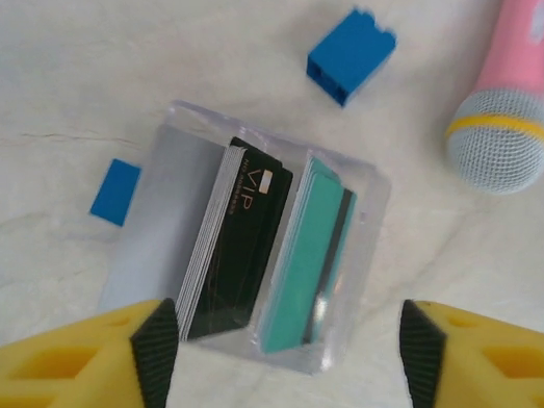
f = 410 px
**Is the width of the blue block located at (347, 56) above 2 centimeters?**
Yes.

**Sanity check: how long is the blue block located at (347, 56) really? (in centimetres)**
About 4.5 centimeters.

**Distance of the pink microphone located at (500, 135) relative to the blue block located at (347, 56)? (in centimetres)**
About 8.6 centimeters.

